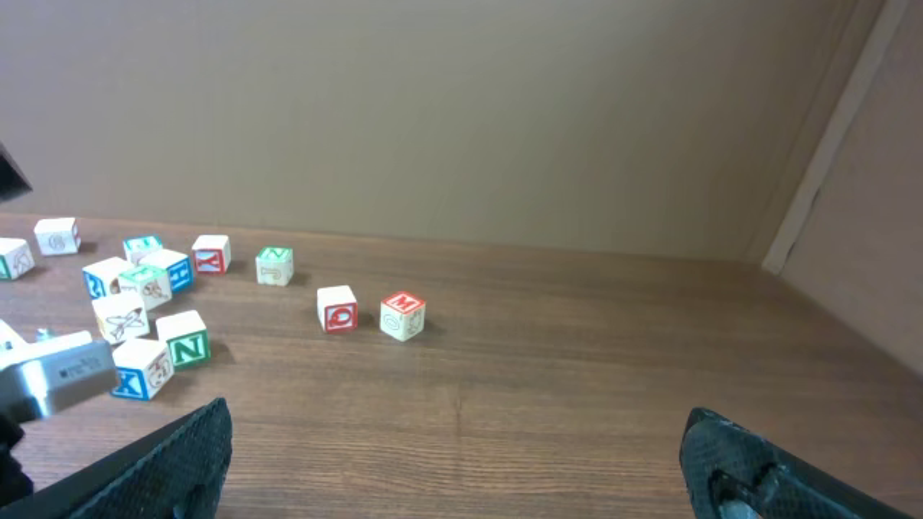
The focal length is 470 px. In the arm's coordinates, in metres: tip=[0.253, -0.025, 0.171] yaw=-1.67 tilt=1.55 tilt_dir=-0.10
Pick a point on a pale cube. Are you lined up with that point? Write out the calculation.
Pale cube: at (142, 355)
Where the gripper would land if lowered straight down: below the picture
Error right in the picture ≈ -0.207 m
Error up in the picture ≈ 0.193 m
Picture right, in the arm's axes = (cos(yaw), sin(yaw)) = (cos(-1.67), sin(-1.67)) = (-0.099, -0.995)
Picture up, in the arm's axes = (-sin(yaw), cos(yaw)) = (0.995, -0.099)
Move = error right × picture right + error up × picture up = -0.207 × (-0.099, -0.995) + 0.193 × (0.995, -0.099) = (0.213, 0.187) m
Target = tip + move = (0.253, -0.025) + (0.213, 0.187) = (0.466, 0.162) m
Length of the move = √(0.213² + 0.187²) = 0.283 m
Lined up (within 0.02 m)? 0.283 ≥ 0.02, so no
